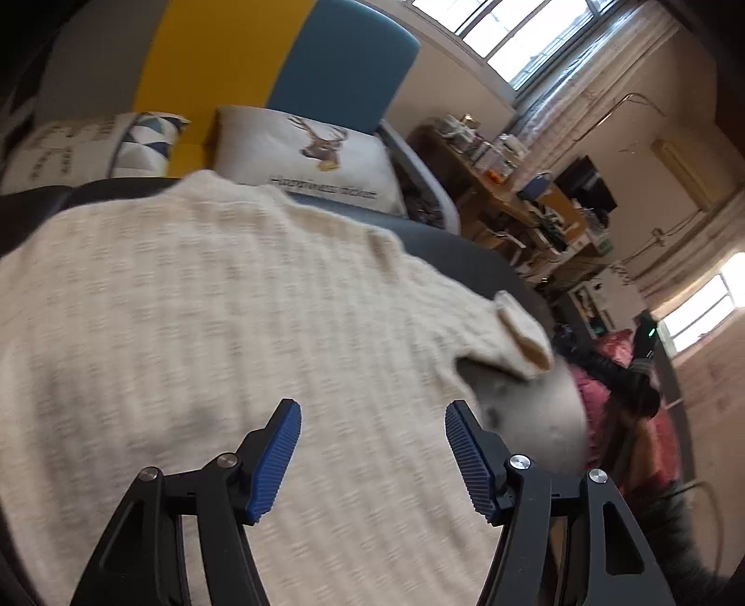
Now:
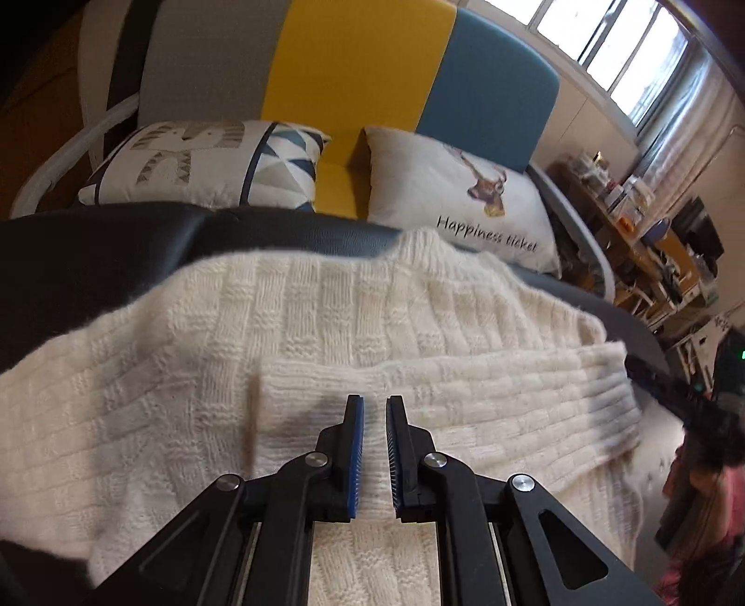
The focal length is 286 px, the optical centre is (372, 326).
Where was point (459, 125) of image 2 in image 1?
[307, 95]
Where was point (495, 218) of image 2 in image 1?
[329, 172]
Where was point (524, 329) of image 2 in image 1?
[286, 234]
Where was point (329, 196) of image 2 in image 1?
[178, 170]
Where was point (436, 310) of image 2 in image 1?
[198, 223]
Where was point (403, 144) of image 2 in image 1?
[247, 117]
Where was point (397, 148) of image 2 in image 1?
[241, 121]
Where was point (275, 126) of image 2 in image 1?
[141, 116]
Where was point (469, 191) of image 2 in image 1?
[302, 151]
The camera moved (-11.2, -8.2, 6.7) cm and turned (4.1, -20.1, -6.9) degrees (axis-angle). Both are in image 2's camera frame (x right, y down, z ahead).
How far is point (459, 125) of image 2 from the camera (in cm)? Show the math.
In image 1: (307, 95)
Lens distortion: too large to triangulate
Depth by eye ≈ 57.7 cm
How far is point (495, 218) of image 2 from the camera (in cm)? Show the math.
In image 1: (329, 172)
Lens distortion: too large to triangulate
Depth by eye ≈ 54.6 cm
